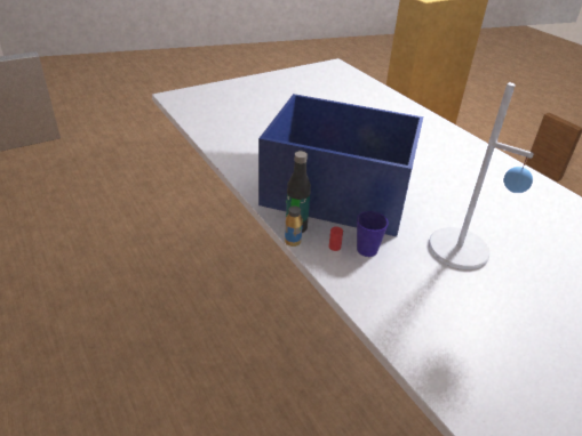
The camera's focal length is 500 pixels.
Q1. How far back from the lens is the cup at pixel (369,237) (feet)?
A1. 4.0

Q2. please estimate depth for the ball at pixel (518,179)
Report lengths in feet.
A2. 3.4

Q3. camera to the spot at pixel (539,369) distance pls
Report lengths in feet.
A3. 3.4

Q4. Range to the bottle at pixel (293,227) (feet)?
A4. 4.2

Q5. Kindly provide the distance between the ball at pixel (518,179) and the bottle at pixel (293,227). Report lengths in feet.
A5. 1.7

